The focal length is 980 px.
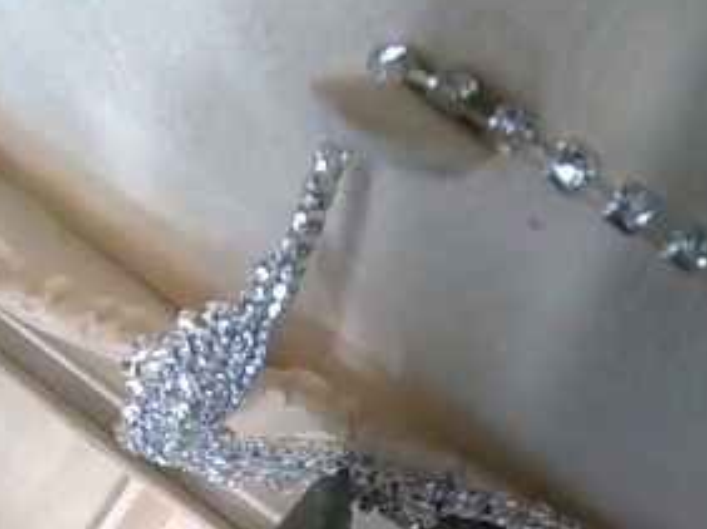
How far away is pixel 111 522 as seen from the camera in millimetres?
231

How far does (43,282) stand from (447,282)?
0.213 ft

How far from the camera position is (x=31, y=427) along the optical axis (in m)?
0.237

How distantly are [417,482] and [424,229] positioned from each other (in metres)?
0.050

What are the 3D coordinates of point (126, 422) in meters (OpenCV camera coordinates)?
(-0.033, 0.022, 0.142)

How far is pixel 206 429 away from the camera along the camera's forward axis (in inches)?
5.35

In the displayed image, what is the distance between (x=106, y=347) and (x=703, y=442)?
82 mm

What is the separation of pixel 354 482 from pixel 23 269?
0.055 m

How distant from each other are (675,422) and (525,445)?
2.7 cm

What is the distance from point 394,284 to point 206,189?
0.025m

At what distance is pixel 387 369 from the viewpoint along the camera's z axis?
12.4 cm

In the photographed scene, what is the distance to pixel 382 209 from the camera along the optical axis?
0.097m

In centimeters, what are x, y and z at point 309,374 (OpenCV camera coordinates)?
(-0.6, 1.5, 13.4)

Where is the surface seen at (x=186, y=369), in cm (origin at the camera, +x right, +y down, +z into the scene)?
(-2.2, 1.3, 13.0)

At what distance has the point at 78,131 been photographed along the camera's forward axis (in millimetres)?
121

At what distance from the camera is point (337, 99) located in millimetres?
87

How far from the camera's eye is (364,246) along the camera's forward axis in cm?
10.4

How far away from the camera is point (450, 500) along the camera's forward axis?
0.128 m
